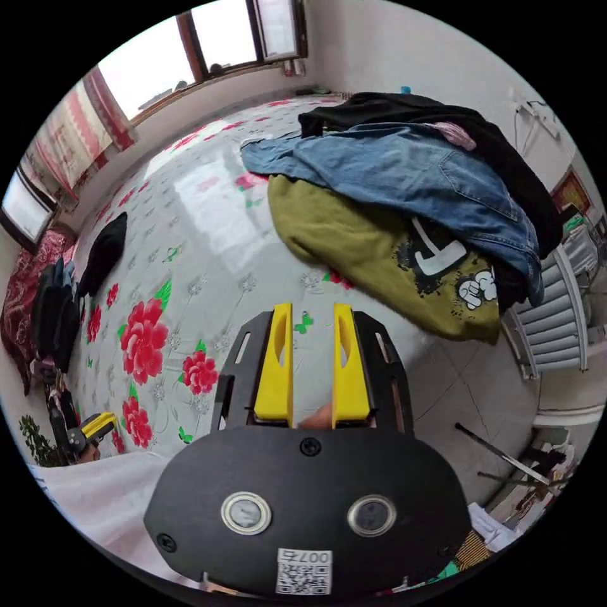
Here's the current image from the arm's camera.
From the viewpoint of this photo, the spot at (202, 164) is 21 inches away.
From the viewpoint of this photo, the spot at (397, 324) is 11 inches away.
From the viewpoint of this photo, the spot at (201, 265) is 14 inches away.
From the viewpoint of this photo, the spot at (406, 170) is 10 inches away.
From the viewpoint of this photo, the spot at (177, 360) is 12 inches away.
